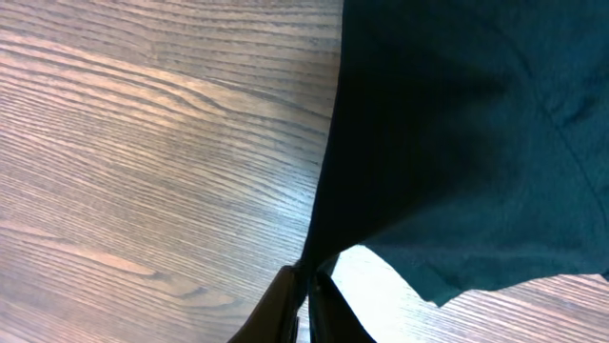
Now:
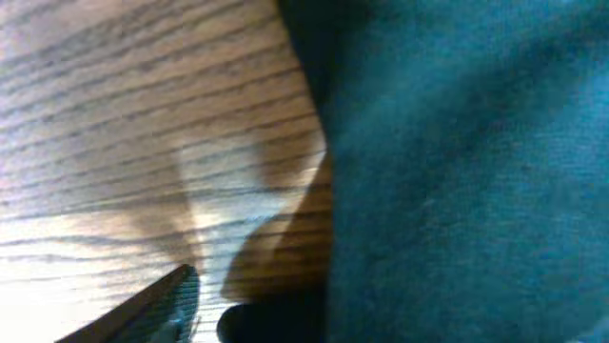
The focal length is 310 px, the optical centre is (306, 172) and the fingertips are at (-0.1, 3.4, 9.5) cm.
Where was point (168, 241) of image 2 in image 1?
[241, 116]
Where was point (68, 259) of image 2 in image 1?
[188, 104]
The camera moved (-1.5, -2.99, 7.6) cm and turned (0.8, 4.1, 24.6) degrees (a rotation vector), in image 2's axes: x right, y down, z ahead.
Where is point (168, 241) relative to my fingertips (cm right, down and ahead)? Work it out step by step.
Match in image 1: (241, 116)
Lens distortion: small
Without the rotation = (241, 116) rotated by (-0.8, -4.1, -24.6) degrees = (201, 157)
Disparity in y = 157 - 241 = -84 px
Pixels from centre = 157 - 172 = -15 px
Depth = (focal length * move down - pixels from centre * move ahead) / disparity = (310 * (-2.99) - (-15) * 7.6) / (-84) = (-926.9 - (-114)) / (-84) = -812.9 / (-84) = 9.7 cm
Right of the camera = (x - centre x) * depth / focal length = (168 - 306) * 9.7 / 310 = -4.3 cm
Down from the camera = (y - centre y) * depth / focal length = (241 - 172) * 9.7 / 310 = 2.2 cm
Offset = (right, down, depth) - fingertips = (-4.3, 2.2, 9.7) - (-0.1, 3.4, 9.5) = (-4.2, -1.2, 0.2) cm
Between the fingers? maybe
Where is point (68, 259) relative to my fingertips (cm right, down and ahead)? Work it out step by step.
Match in image 1: (188, 104)
Lens distortion: small
Without the rotation = (188, 104) rotated by (-0.8, -4.1, -24.6) degrees = (145, 168)
Disparity in y = 168 - 259 = -91 px
Pixels from centre = 168 - 172 = -4 px
Depth = (focal length * move down - pixels from centre * move ahead) / disparity = (310 * (-2.99) - (-4) * 7.6) / (-91) = (-926.9 - (-30.4)) / (-91) = -896.5 / (-91) = 9.9 cm
Right of the camera = (x - centre x) * depth / focal length = (68 - 306) * 9.9 / 310 = -7.6 cm
Down from the camera = (y - centre y) * depth / focal length = (259 - 172) * 9.9 / 310 = 2.8 cm
Offset = (right, down, depth) - fingertips = (-7.6, 2.8, 9.9) - (-0.1, 3.4, 9.5) = (-7.5, -0.6, 0.4) cm
Between the fingers? no
